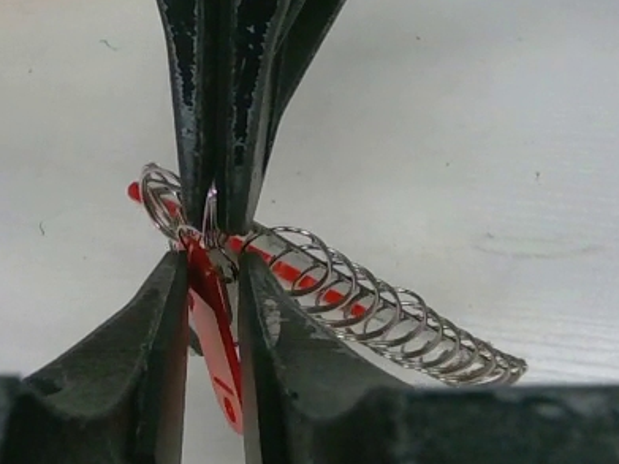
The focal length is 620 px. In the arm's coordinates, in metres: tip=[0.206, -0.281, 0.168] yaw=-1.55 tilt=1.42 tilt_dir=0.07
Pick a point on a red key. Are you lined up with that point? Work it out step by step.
Red key: pixel (217, 341)
Going straight down, the gripper lands at: (211, 263)
Gap right in the picture ≈ -0.001 m
Gap up in the picture ≈ -0.017 m
Picture right, in the arm's axes = (cos(yaw), sin(yaw)) = (cos(-1.55), sin(-1.55)) = (0.021, -1.000)
Picture up, in the arm's axes = (-sin(yaw), cos(yaw)) = (1.000, 0.021)
Move = gap right × picture right + gap up × picture up = -0.001 × (0.021, -1.000) + (-0.017) × (1.000, 0.021) = (-0.017, 0.001) m
Target = tip + move = (0.206, -0.281) + (-0.017, 0.001) = (0.189, -0.280) m
Length of the move = √((-0.017)² + 0.001²) = 0.017 m
Lined up (within 0.02 m)? 0.017 < 0.02, so yes
